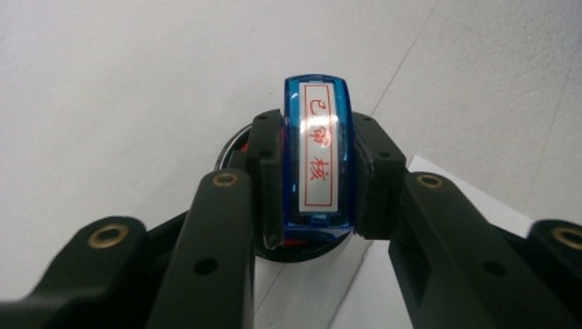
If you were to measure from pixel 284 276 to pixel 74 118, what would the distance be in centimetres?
13.2

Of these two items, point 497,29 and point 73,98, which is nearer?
point 73,98

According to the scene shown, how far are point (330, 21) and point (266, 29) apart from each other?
4.0 cm

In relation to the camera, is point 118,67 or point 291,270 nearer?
point 291,270

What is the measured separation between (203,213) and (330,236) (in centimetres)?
5.3

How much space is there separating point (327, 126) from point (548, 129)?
0.153 meters

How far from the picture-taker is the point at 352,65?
0.174 metres

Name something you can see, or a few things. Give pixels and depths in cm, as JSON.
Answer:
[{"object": "blue stamp", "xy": [317, 150], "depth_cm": 9.6}]

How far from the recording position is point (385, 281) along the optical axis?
0.134 metres

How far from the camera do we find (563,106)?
0.175m

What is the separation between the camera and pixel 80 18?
0.172m

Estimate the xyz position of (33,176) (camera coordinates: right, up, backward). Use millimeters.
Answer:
(-122, -5, -140)

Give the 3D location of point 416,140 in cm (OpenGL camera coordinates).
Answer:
(6.8, 1.3, -16.0)

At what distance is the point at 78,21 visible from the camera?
172mm

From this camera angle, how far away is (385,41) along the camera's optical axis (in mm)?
182

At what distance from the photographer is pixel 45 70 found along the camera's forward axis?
0.159m

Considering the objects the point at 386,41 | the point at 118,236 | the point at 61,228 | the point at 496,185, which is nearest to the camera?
the point at 118,236

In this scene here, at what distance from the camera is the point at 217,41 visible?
0.569 ft
